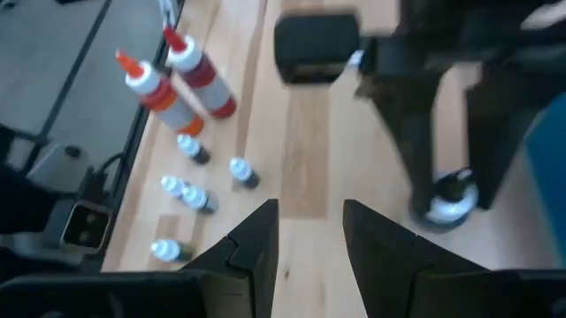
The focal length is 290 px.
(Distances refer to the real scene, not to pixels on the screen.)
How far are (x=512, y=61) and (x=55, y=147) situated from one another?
1.929m

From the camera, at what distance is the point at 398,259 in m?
0.065

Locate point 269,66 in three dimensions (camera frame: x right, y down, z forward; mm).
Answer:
(-18, -118, 358)

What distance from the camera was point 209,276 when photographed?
36 mm

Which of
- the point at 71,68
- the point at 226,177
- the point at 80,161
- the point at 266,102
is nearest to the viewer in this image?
the point at 226,177

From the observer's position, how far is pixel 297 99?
1.072 feet

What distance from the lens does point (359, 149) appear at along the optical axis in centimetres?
28.4

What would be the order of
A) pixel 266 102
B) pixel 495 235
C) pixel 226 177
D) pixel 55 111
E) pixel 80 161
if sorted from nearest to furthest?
pixel 495 235 < pixel 226 177 < pixel 266 102 < pixel 80 161 < pixel 55 111

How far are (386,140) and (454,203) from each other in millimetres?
133

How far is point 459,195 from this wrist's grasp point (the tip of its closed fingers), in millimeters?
96

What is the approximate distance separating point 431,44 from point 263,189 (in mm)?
198

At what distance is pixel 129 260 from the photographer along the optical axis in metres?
0.292

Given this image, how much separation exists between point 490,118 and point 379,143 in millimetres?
132

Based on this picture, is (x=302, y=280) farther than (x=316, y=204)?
No

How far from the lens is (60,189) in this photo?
146.3cm

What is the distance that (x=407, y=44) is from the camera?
0.438ft

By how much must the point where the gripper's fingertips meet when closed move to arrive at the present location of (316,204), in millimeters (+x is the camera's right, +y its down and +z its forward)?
(20, 23, 162)

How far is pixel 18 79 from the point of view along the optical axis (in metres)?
1.986

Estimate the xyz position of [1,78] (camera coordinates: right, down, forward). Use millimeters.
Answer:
(-2015, -592, 2032)

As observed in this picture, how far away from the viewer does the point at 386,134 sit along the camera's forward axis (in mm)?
284

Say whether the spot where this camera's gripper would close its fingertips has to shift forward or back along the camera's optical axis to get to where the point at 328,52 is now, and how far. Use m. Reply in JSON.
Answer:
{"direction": "forward", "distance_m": 0.018}

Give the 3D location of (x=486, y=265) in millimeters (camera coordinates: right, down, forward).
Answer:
(158, 81, 220)

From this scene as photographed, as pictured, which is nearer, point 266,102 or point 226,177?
point 226,177

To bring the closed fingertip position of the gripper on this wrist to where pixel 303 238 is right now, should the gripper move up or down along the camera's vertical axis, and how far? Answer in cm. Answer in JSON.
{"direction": "down", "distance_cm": 5.2}

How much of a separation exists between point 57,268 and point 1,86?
6.220 ft

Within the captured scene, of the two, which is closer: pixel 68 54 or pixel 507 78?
pixel 507 78

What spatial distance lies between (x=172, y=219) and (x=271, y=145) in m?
0.130
